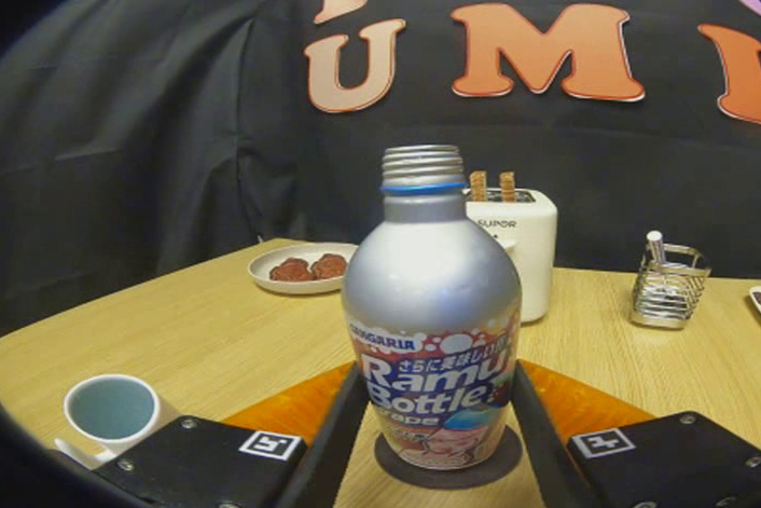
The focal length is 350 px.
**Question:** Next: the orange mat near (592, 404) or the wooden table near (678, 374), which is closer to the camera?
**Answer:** the orange mat

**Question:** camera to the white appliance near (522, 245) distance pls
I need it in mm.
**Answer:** 366 mm

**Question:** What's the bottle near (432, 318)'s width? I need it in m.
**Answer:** 0.059 m

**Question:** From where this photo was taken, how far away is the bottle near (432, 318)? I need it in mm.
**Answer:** 102 mm

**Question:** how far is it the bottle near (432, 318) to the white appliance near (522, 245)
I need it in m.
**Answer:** 0.282 m

